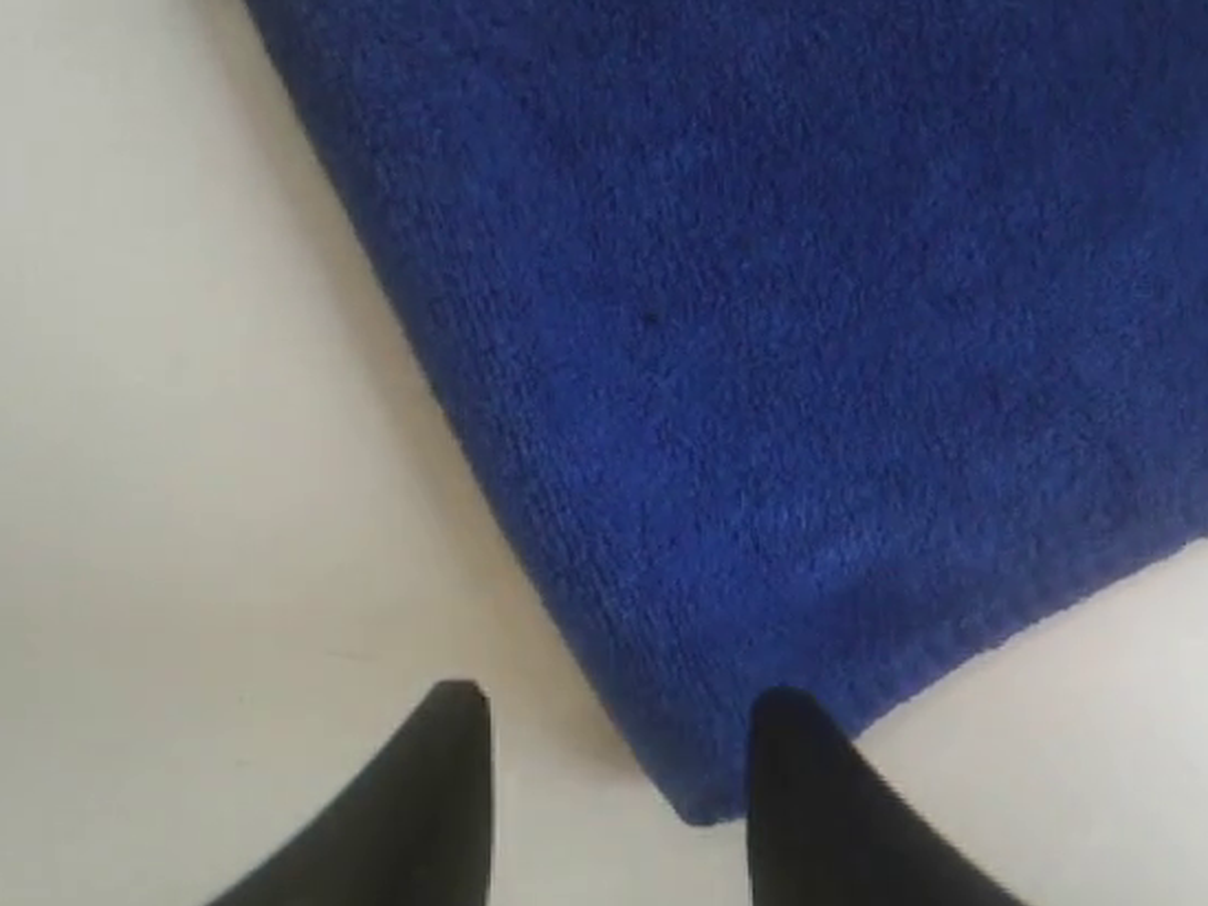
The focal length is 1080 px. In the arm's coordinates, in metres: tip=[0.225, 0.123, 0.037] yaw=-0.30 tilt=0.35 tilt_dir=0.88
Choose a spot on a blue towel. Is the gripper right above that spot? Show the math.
Blue towel: at (850, 328)
Spot straight below the gripper: (583, 703)
Gap right in the picture ≈ 0.036 m
Gap up in the picture ≈ 0.053 m
Picture right, in the arm's axes = (cos(yaw), sin(yaw)) = (cos(-0.30), sin(-0.30)) = (0.955, -0.296)
Picture up, in the arm's axes = (-sin(yaw), cos(yaw)) = (0.296, 0.955)
Move = gap right · picture right + gap up · picture up = 0.036 · (0.955, -0.296) + 0.053 · (0.296, 0.955) = (0.050, 0.040) m
Target = tip + move = (0.225, 0.123) + (0.050, 0.040) = (0.275, 0.163) m
Length of the move = √(0.050² + 0.040²) = 0.064 m
Lined up (within 0.02 m)? 0.064 ≥ 0.02, so no
